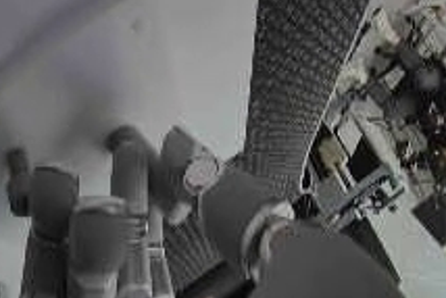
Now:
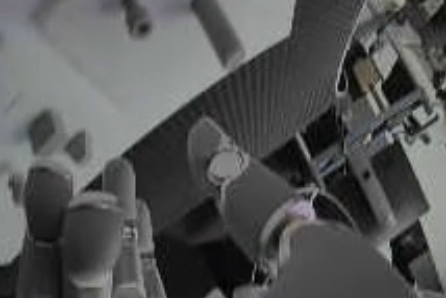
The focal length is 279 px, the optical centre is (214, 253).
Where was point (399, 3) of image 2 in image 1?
[360, 79]
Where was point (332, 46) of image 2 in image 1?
[297, 143]
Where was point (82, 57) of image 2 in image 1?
out of view
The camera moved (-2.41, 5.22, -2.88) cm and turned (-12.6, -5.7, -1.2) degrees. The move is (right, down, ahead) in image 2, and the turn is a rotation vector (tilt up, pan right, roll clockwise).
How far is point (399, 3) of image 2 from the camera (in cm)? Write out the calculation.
Same point in image 1: (360, 79)
Lens distortion: too large to triangulate
Depth ~ 155.6 cm
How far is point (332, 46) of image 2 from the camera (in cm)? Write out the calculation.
Same point in image 1: (297, 143)
Lens distortion: too large to triangulate
Depth ~ 30.9 cm
